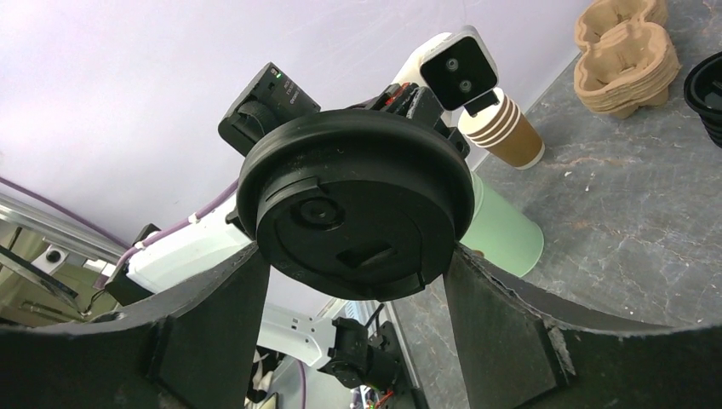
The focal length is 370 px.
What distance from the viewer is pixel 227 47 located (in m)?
0.641

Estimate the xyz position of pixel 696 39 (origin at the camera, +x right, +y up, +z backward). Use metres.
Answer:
(0.458, 0.226, -0.498)

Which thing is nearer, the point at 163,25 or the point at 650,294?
the point at 650,294

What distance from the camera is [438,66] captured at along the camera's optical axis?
252 millimetres

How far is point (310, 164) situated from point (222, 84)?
631 millimetres

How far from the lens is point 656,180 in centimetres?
44.3

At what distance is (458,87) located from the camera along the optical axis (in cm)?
25.8

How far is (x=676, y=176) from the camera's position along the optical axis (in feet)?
1.404

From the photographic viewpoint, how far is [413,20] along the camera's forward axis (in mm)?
671

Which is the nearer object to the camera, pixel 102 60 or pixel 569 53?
pixel 102 60

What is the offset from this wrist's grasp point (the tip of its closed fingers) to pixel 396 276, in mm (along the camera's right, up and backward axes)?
(17, -12, -1)

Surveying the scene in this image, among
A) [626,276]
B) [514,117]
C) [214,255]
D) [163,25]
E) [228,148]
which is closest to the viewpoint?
[214,255]

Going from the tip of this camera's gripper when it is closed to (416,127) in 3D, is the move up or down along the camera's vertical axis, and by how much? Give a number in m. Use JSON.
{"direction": "up", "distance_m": 0.042}

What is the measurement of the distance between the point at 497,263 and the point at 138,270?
1.487 ft

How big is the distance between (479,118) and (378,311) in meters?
0.419

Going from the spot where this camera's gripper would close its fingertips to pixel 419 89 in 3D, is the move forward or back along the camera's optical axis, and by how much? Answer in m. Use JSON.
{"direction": "forward", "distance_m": 0.081}

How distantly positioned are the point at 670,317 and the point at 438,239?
0.379 m

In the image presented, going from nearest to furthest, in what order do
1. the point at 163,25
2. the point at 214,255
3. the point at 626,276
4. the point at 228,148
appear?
the point at 214,255 → the point at 626,276 → the point at 163,25 → the point at 228,148

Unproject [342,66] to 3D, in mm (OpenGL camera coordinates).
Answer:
(-31, 260, -689)

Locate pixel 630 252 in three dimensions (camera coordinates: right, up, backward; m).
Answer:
(0.316, -0.055, -0.425)

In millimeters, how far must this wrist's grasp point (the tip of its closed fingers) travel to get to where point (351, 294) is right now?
23

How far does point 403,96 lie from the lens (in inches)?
9.04

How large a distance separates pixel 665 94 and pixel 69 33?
34.81 inches

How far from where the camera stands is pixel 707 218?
1.255 feet

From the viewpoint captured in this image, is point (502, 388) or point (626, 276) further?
point (626, 276)

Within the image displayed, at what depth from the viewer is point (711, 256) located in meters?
0.364

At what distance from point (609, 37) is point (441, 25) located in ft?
0.917
